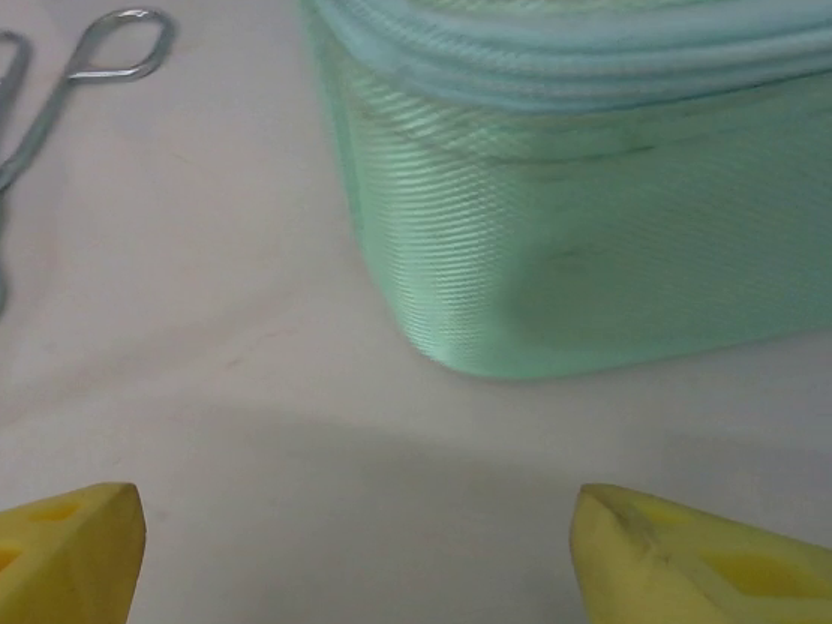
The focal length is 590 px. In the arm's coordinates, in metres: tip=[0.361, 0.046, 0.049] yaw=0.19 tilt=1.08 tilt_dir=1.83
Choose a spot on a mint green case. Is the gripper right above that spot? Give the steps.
Mint green case: pixel (577, 171)
Spot straight below the gripper: (379, 560)
Gap right in the image ≈ 0.036 m
Gap up in the image ≈ 0.038 m
Image right, in the arm's axes = (cos(yaw), sin(yaw)) = (cos(0.19), sin(0.19)) = (0.982, 0.189)
Image up, in the arm's axes = (-sin(yaw), cos(yaw)) = (-0.189, 0.982)
Move = gap right × image right + gap up × image up = 0.036 × (0.982, 0.189) + 0.038 × (-0.189, 0.982) = (0.028, 0.044) m
New position = tip + move = (0.361, 0.046) + (0.028, 0.044) = (0.389, 0.090) m
Distance to move = √(0.028² + 0.044²) = 0.052 m
Lined up (within 0.02 m)? 0.052 ≥ 0.02, so no
